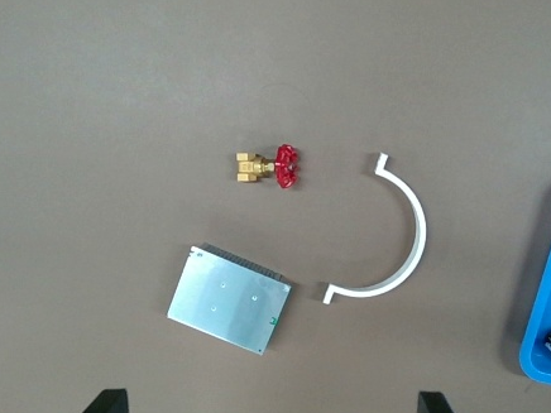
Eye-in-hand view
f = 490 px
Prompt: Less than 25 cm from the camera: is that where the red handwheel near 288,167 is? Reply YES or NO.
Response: NO

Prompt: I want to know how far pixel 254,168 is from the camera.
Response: 59.5 cm

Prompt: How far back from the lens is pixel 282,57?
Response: 60.2 cm

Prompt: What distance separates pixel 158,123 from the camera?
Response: 62.6 cm

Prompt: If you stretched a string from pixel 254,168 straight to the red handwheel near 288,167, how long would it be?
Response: 4.5 cm

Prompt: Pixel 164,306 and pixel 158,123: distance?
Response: 23.7 cm

